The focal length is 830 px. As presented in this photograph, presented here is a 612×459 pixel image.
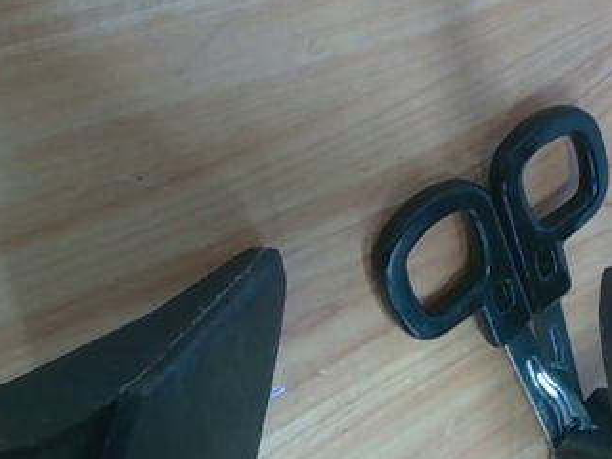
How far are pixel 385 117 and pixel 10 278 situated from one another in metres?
0.071

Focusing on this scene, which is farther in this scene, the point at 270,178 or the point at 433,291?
the point at 433,291

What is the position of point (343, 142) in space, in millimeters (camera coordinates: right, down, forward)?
(7, -16, 156)

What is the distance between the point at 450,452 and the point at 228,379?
3.83 inches

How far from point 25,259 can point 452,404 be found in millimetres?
105

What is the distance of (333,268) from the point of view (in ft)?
0.539

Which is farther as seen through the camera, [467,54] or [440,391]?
[440,391]

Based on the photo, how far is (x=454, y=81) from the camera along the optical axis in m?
0.165

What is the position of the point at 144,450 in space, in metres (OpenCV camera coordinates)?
(-0.016, 0.022, 0.089)

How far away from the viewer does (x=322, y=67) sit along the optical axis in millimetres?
148

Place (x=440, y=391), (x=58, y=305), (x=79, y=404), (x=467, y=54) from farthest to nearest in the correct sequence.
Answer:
1. (x=440, y=391)
2. (x=467, y=54)
3. (x=58, y=305)
4. (x=79, y=404)

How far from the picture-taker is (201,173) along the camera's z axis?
144 millimetres

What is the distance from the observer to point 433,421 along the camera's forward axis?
194 millimetres

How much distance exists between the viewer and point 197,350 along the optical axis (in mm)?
105

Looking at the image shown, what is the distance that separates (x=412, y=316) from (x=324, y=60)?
58 mm

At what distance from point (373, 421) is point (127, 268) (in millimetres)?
70

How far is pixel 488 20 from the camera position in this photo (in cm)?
16.4

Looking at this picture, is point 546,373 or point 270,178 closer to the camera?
point 270,178

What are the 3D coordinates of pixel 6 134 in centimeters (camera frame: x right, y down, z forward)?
(-4.2, -1.4, 12.6)

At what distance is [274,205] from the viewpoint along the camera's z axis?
0.153m

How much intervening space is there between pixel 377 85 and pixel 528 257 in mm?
58

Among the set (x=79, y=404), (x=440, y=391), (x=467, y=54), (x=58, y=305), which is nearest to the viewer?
(x=79, y=404)

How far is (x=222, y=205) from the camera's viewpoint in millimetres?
148
